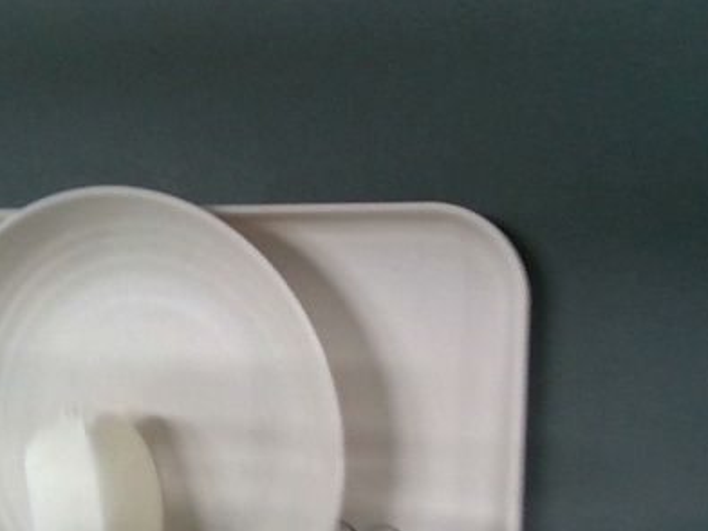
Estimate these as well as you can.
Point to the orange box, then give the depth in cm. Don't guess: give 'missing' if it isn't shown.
missing
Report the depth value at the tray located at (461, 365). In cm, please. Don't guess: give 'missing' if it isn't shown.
In camera coordinates, the tray located at (461, 365) has a depth of 25.9 centimetres.
